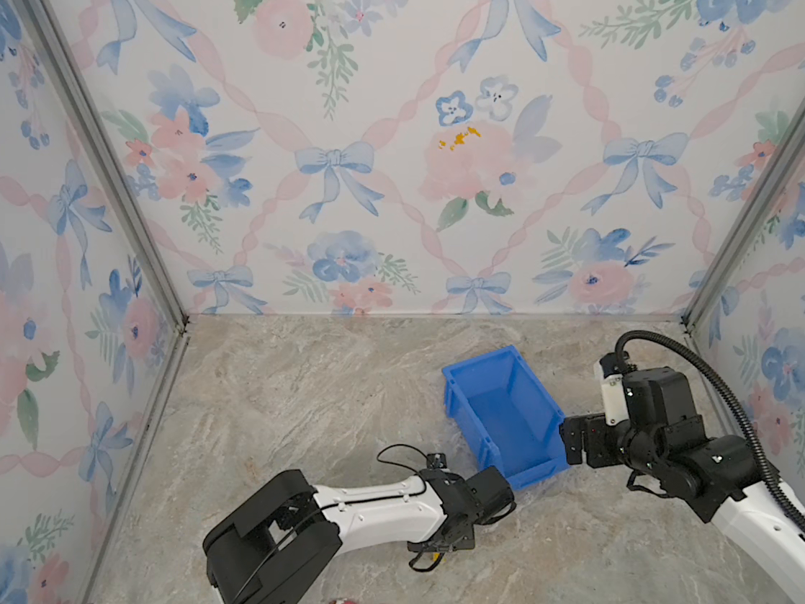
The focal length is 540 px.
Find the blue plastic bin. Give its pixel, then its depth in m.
(495, 402), 1.075 m
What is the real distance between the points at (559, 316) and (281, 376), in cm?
65.0
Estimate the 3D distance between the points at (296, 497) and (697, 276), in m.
1.041
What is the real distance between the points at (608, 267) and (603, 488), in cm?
48.3
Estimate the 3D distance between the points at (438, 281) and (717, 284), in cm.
59.3
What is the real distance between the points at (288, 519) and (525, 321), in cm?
83.9
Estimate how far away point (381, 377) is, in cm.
112.1
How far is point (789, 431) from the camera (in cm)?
95.6
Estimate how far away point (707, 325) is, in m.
1.217
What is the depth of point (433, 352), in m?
1.168
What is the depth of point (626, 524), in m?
0.923
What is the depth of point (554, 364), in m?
1.148
